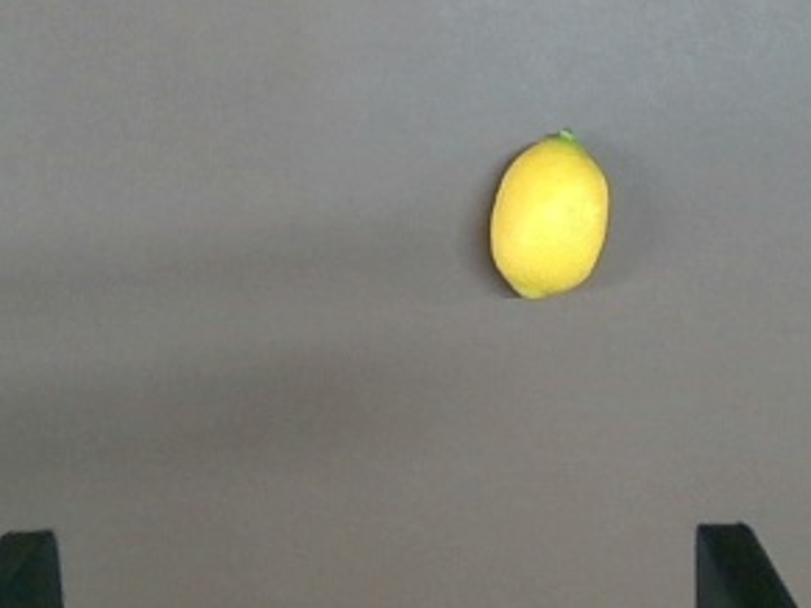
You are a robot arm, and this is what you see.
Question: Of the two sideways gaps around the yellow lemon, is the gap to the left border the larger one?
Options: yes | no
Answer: yes

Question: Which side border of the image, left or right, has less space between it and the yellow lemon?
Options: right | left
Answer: right

